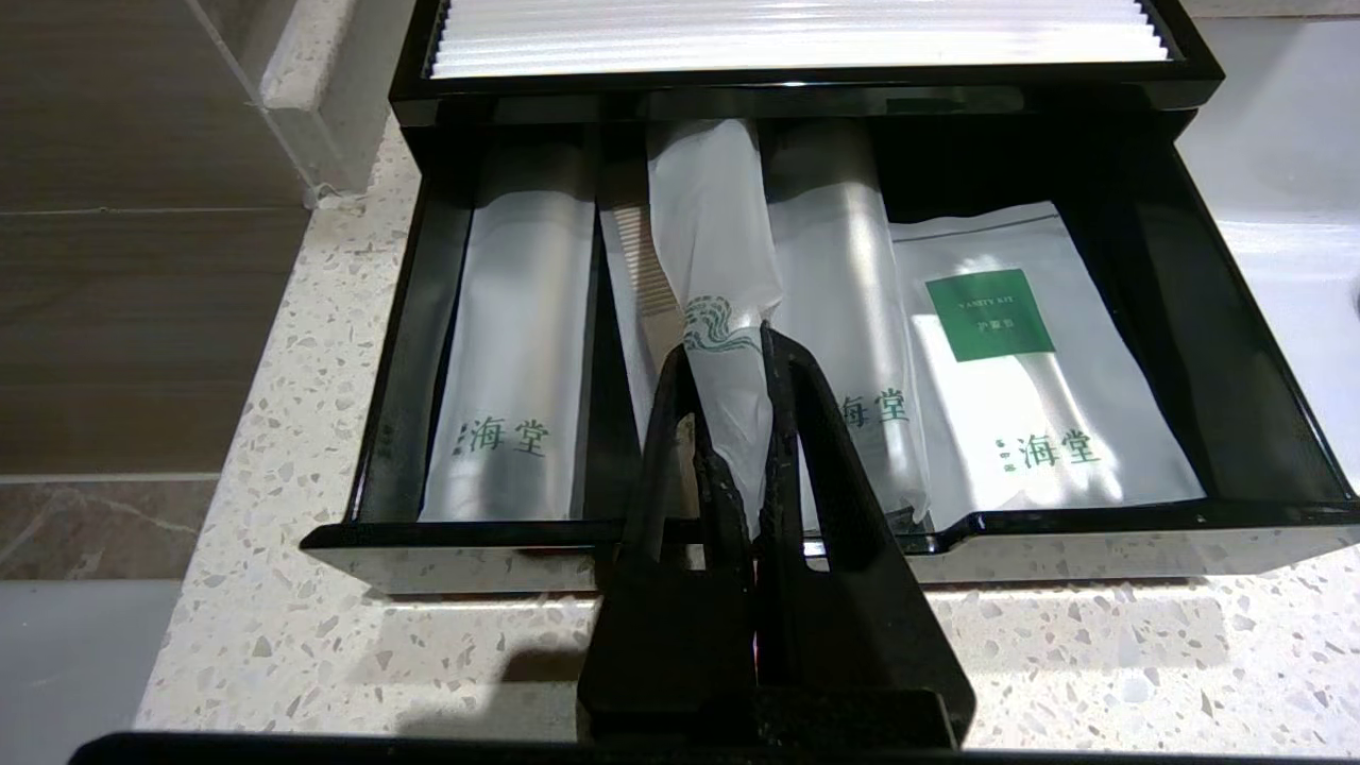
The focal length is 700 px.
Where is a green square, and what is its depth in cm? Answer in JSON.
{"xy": [984, 301], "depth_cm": 19.4}
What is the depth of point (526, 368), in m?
0.179
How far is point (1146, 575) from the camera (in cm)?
16.5
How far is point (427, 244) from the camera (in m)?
0.179
